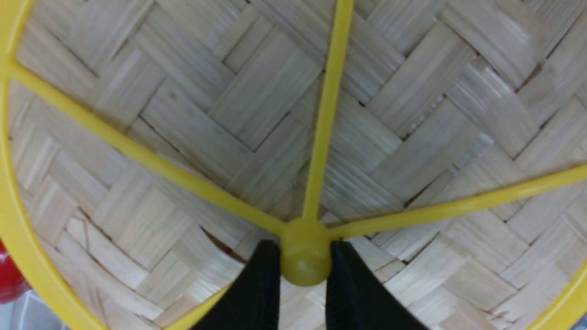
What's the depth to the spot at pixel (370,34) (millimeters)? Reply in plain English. In this image, the depth of the spot at pixel (370,34) is roughly 110 mm.
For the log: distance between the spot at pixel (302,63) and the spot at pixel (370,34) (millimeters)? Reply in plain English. The distance separating the spot at pixel (302,63) and the spot at pixel (370,34) is roughly 19 mm.
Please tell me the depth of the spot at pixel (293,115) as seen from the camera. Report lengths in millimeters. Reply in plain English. In camera coordinates, the spot at pixel (293,115) has a depth of 117 mm.
